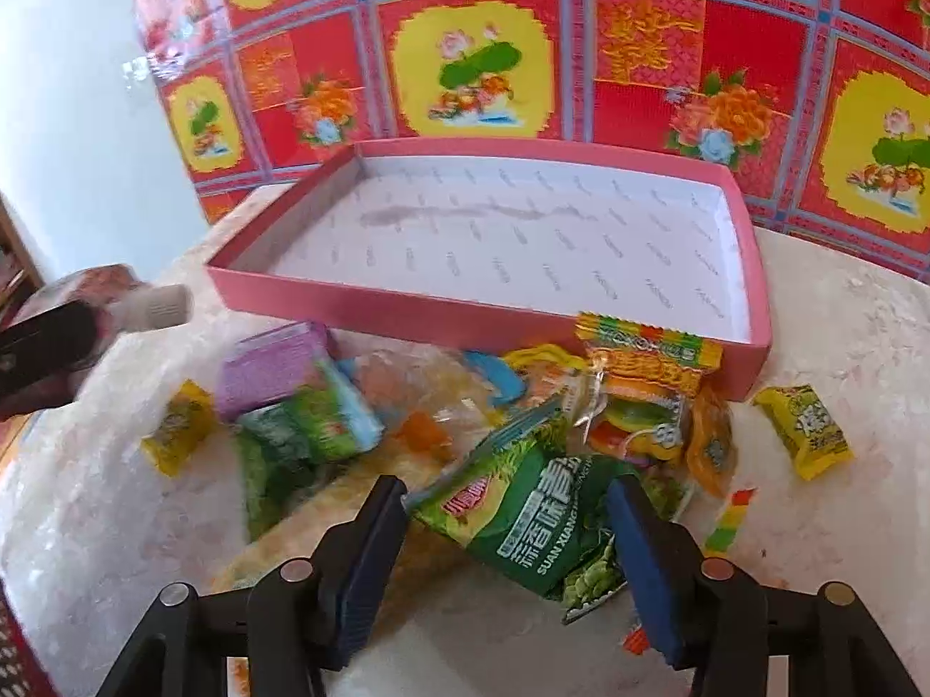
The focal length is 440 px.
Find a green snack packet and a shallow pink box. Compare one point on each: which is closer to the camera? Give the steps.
Green snack packet: at (522, 506), depth ≈ 10.2 cm
Shallow pink box: at (451, 242), depth ≈ 24.5 cm
Depths: 10.2 < 24.5
Closer to the camera: green snack packet
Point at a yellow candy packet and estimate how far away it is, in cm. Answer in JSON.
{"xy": [812, 435], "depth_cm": 13.2}
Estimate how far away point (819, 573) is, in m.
0.11
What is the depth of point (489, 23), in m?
0.21
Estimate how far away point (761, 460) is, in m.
0.15
